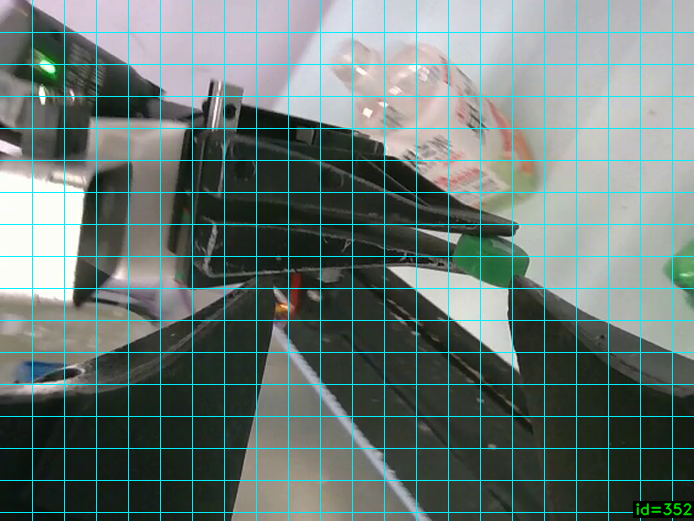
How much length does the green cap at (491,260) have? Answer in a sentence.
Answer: The span of the green cap at (491,260) along its longest direction is 29 millimeters.
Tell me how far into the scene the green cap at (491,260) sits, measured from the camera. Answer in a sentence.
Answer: The range from the camera to the green cap at (491,260) is 184 millimeters.
